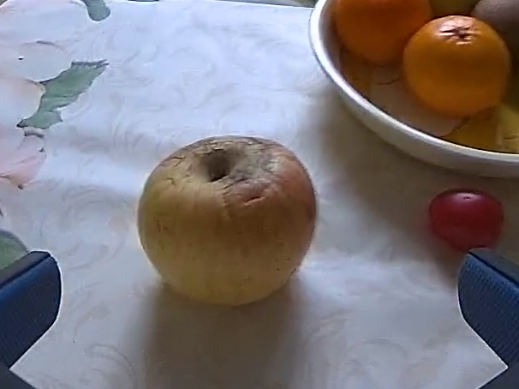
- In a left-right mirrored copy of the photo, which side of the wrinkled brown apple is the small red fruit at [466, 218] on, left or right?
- left
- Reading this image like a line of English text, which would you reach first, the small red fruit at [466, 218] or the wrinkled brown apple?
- the wrinkled brown apple
